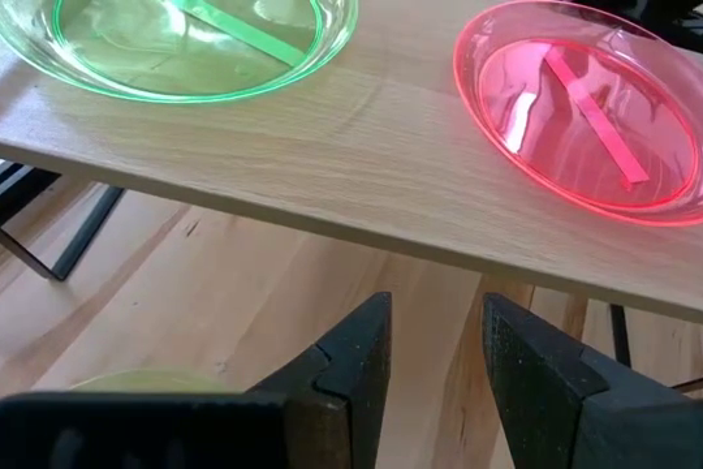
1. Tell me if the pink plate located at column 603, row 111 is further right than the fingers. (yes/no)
yes
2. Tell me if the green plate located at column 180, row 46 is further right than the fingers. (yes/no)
no
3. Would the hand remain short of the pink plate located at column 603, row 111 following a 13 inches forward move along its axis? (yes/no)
no
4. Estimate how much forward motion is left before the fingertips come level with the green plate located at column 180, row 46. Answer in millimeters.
116
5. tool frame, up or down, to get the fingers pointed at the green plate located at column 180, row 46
up
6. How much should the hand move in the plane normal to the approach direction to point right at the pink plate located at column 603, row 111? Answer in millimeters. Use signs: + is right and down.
98, -42
